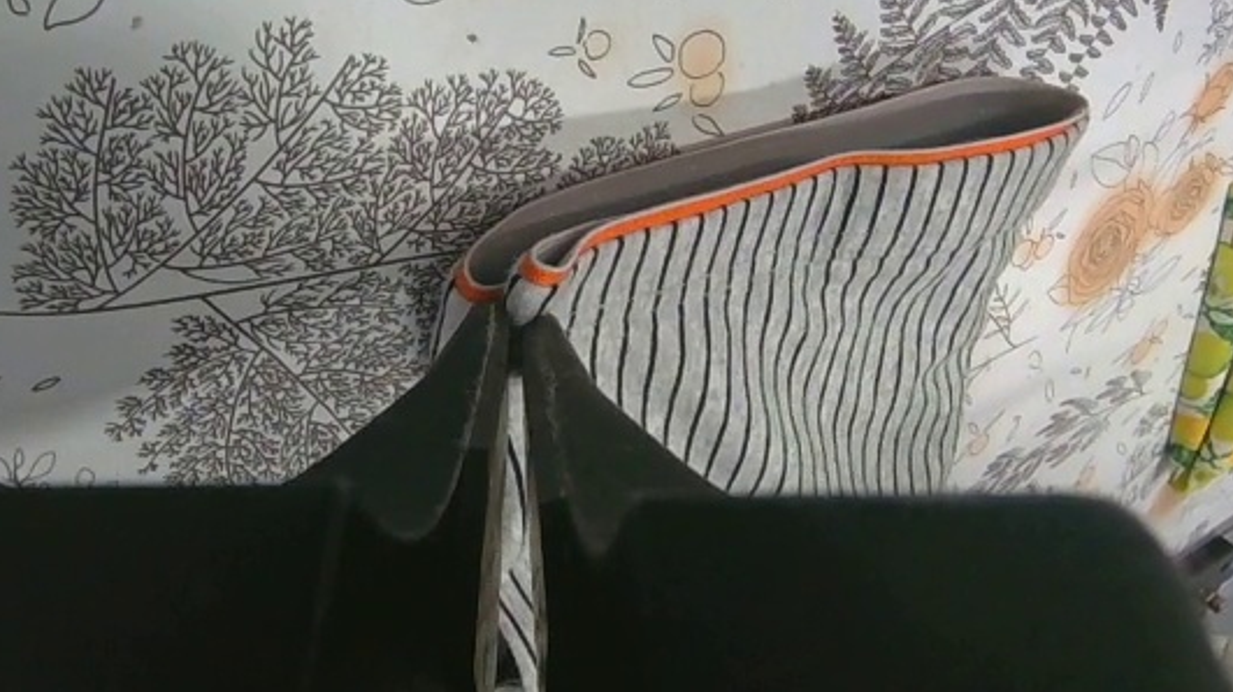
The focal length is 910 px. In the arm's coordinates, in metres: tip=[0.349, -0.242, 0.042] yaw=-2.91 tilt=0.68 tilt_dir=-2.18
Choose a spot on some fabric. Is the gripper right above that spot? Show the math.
Fabric: at (1229, 398)
Going straight down, the gripper lands at: (473, 292)
Gap right in the image ≈ 0.339 m
Gap up in the image ≈ -0.145 m
Image right, in the arm's axes = (cos(yaw), sin(yaw)) = (cos(-2.91), sin(-2.91)) = (-0.973, -0.230)
Image up, in the arm's axes = (-sin(yaw), cos(yaw)) = (0.230, -0.973)
Move = gap right × image right + gap up × image up = 0.339 × (-0.973, -0.230) + (-0.145) × (0.230, -0.973) = (-0.363, 0.063) m
Goal = tip + move = (0.349, -0.242) + (-0.363, 0.063) = (-0.014, -0.179) m
Distance to move = √((-0.363)² + 0.063²) = 0.368 m
Lined up (within 0.02 m)? 0.368 ≥ 0.02, so no
